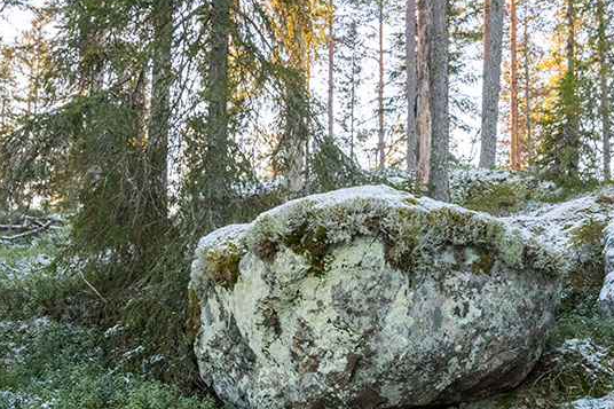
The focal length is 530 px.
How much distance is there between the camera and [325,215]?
16.8 ft

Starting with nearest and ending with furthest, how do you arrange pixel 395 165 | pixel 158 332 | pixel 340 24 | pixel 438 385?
pixel 438 385, pixel 158 332, pixel 395 165, pixel 340 24

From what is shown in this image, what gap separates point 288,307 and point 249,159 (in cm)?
271

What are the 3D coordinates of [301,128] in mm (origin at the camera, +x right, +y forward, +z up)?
(-77, 7267, 996)

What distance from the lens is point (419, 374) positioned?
15.9ft

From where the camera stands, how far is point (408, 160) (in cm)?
1766

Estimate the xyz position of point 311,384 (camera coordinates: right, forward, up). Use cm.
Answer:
(4, 492, -173)

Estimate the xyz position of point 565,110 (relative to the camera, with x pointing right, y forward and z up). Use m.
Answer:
(5.82, 12.40, 2.07)

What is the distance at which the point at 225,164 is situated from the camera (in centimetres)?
683

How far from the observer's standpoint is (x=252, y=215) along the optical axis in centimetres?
706

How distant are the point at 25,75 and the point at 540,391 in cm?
1994

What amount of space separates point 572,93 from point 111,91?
10.2 meters

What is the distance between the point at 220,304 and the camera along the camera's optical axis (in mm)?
5527

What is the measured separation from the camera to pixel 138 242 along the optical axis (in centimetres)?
715

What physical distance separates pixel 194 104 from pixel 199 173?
905 millimetres

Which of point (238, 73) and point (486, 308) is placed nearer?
point (486, 308)

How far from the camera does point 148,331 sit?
637cm

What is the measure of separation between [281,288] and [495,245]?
7.14 feet

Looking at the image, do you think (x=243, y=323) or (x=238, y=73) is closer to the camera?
(x=243, y=323)

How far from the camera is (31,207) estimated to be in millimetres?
6774

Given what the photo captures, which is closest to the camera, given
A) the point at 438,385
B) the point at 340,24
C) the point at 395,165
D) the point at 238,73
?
the point at 438,385

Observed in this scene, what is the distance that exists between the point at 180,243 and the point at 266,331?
1972 millimetres

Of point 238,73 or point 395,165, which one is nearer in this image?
point 238,73
